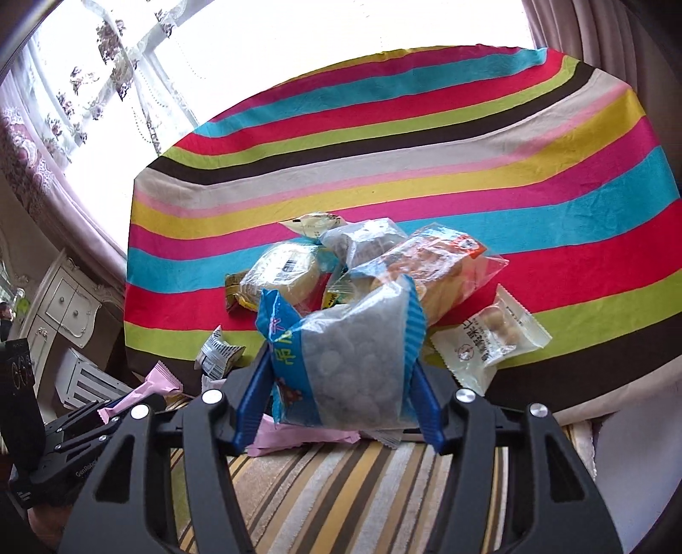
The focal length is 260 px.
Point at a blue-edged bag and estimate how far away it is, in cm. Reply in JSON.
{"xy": [344, 360], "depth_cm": 10.0}
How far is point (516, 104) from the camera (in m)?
0.292
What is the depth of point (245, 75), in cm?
49.0
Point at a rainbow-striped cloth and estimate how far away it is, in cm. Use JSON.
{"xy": [533, 152], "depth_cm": 25.6}
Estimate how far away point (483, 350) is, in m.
0.167
